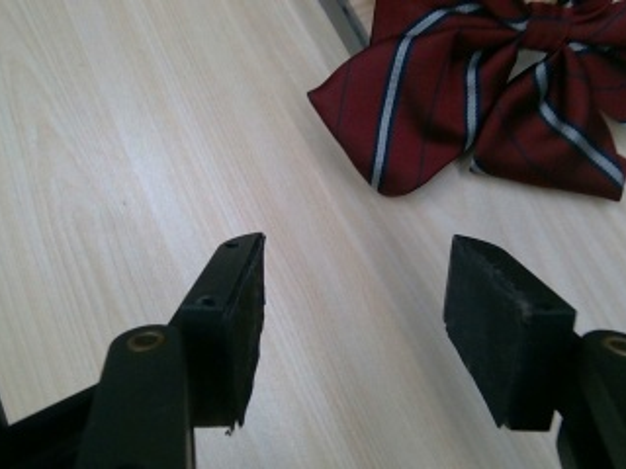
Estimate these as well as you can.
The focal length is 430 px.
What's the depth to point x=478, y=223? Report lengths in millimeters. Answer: 197mm
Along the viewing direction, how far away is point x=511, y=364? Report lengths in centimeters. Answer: 7cm
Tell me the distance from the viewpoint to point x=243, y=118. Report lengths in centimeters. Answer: 21cm
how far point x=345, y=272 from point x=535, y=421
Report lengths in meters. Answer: 0.13m
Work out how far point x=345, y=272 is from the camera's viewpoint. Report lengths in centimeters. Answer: 20cm
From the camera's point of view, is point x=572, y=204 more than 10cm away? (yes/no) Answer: Yes
